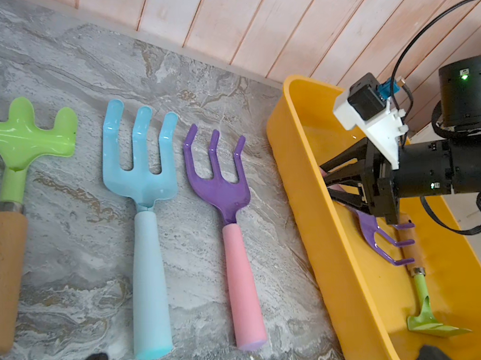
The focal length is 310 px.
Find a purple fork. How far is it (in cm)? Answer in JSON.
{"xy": [222, 194], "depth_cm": 32.3}
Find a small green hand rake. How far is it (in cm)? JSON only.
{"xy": [16, 137], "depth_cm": 23.8}
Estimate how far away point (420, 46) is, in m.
0.565
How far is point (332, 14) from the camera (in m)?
0.474
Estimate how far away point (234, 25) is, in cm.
45.0
